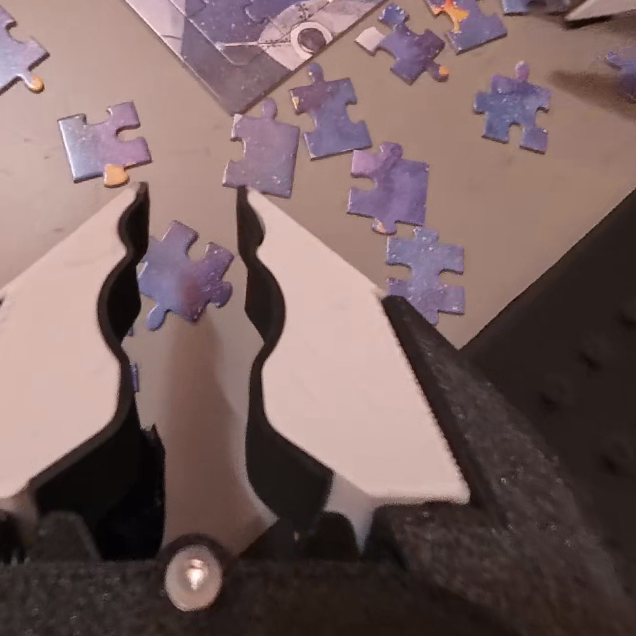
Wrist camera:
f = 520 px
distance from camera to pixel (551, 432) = 19.8cm
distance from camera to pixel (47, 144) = 17.6cm
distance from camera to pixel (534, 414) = 19.9cm
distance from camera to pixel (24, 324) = 8.0cm
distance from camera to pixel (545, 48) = 24.3cm
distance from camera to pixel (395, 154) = 21.7cm
